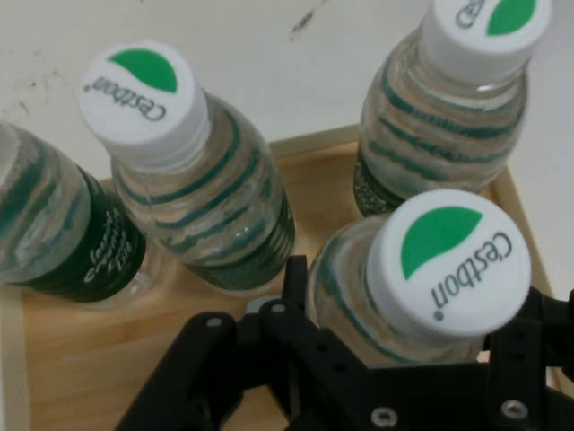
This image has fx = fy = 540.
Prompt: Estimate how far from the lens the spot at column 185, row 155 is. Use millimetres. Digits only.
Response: 167

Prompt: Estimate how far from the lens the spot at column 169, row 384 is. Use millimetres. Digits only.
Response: 114

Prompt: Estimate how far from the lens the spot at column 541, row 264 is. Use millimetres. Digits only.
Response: 323

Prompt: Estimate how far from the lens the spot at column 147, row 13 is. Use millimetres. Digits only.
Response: 369

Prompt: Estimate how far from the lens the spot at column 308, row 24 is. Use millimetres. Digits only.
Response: 378

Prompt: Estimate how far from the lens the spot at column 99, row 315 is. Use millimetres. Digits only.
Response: 334

